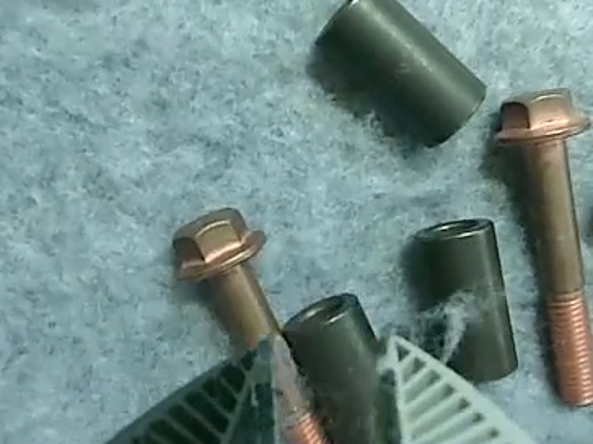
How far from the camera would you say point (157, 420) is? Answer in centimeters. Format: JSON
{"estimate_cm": 11.0}
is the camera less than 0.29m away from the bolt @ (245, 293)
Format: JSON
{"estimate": true}
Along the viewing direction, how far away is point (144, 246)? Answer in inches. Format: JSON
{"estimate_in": 6.1}
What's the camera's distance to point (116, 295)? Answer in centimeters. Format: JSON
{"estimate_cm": 15.4}
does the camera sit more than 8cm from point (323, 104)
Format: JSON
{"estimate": true}
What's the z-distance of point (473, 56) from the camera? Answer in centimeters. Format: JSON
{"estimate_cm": 16.8}
